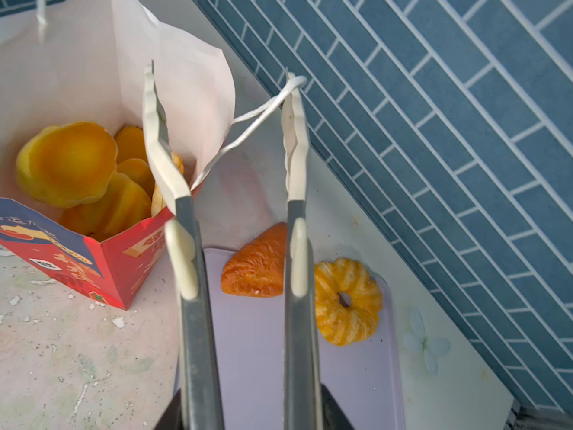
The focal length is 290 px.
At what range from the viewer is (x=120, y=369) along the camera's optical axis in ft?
1.168

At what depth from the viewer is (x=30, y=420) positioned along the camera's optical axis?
0.297 metres

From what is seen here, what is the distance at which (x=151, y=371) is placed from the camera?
37.0cm

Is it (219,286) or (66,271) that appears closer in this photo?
(66,271)

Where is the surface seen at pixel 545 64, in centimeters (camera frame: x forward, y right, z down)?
(39.3, 29.3, -16.1)

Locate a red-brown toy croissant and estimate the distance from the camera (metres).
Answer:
(254,262), 0.436 metres

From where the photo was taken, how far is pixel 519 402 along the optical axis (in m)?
0.657

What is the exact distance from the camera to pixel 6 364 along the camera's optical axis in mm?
305

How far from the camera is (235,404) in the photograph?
15.72 inches

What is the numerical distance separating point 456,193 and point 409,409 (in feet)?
1.169

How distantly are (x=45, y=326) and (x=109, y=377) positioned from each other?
0.105 metres

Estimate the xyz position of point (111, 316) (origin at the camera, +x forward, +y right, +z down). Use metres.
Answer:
(0.372, -0.246, 0.134)

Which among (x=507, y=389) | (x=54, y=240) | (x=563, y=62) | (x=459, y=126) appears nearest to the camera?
(x=54, y=240)

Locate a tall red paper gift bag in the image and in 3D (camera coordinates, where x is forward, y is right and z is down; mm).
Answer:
(113, 249), at (205, -132, 25)

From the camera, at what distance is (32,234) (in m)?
0.204

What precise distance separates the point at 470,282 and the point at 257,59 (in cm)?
60.3

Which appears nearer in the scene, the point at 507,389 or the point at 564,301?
the point at 564,301

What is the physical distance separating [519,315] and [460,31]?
0.453 m

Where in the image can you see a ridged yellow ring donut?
(346, 300)

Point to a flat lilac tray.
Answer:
(273, 389)

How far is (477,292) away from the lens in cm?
59.9
